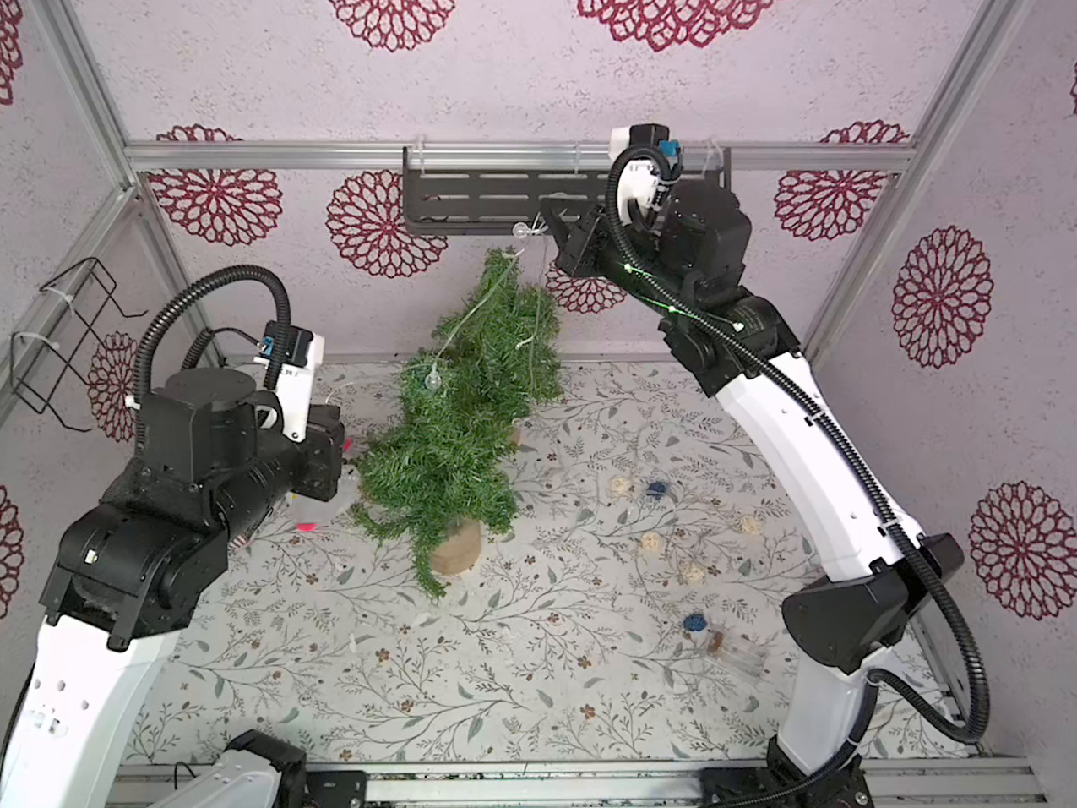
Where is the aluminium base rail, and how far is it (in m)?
(627, 807), 0.763 m
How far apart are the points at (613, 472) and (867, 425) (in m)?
0.470
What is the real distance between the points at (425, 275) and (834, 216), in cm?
70.4
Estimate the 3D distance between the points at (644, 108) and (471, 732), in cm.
89.7
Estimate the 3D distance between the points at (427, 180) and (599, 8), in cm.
32.2
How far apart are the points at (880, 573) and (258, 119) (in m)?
0.945
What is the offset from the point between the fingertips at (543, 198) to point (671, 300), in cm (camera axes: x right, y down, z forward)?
10.6, 12.8, -10.2
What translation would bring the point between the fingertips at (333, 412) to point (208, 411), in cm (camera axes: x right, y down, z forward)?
-2.6, 0.1, -22.1
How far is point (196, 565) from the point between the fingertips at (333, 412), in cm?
24.9
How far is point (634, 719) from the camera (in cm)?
82.1
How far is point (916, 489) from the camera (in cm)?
98.3
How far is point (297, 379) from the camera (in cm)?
51.5
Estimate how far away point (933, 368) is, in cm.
95.3
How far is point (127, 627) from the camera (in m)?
0.363
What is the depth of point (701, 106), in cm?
91.0
